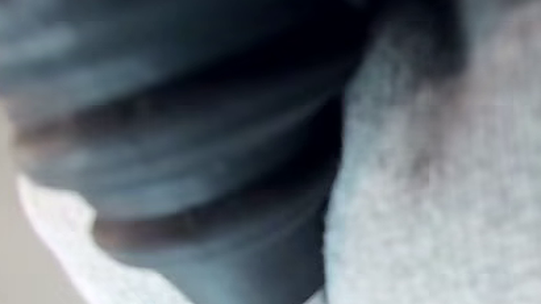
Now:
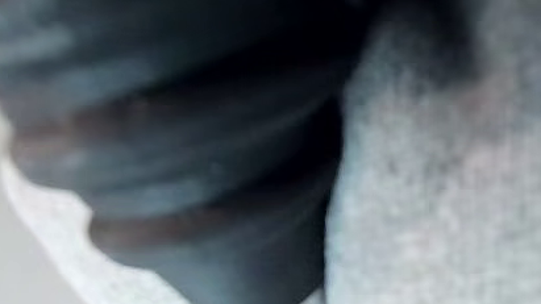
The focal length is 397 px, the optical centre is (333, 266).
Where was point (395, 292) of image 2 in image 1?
moved
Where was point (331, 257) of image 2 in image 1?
moved
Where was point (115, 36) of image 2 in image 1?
on the gripper
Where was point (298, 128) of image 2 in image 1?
on the gripper
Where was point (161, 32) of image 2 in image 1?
on the gripper
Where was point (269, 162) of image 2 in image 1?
on the gripper
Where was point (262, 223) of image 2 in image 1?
on the gripper
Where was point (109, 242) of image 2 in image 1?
on the gripper
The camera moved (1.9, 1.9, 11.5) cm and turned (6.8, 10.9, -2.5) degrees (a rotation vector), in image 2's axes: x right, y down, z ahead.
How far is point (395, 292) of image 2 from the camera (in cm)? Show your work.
Same point in image 1: it moved, so can't triangulate
Depth ≈ 7.1 cm
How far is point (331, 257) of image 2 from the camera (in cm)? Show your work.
Same point in image 1: it moved, so can't triangulate
Depth ≈ 7.5 cm
